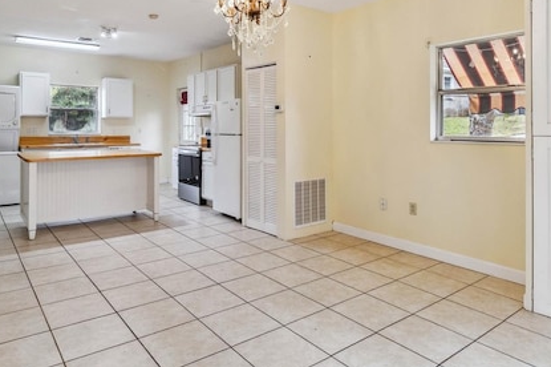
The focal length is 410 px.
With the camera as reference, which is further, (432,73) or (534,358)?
(432,73)

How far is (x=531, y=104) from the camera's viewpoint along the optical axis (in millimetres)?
2848

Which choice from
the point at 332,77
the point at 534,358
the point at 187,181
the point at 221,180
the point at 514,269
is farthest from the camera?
the point at 187,181

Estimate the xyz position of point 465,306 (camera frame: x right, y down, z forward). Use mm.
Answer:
(1333, 857, 3017)

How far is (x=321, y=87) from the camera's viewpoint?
477 centimetres

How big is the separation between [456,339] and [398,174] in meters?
2.01

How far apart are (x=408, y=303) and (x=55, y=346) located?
91.1 inches

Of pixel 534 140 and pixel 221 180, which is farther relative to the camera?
pixel 221 180

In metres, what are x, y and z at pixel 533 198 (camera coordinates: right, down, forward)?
(1.75, 0.10, 2.89)

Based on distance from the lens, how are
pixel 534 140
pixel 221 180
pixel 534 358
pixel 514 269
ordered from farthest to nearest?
1. pixel 221 180
2. pixel 514 269
3. pixel 534 140
4. pixel 534 358

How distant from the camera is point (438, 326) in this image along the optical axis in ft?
8.91

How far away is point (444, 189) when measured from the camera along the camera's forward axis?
3917 mm

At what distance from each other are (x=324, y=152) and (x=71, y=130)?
5111 mm

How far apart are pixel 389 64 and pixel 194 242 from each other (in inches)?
110

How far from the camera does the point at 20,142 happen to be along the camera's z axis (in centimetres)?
677

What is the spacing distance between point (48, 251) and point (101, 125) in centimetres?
420

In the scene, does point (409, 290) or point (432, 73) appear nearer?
point (409, 290)

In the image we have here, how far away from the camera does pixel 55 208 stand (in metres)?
4.93

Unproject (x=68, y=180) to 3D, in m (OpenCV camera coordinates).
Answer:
(-2.56, -0.05, 4.99)

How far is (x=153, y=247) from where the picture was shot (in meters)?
4.33

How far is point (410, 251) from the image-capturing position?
4.24 meters

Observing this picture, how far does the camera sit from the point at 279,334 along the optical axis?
2.58 meters

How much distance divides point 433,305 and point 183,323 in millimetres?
1742
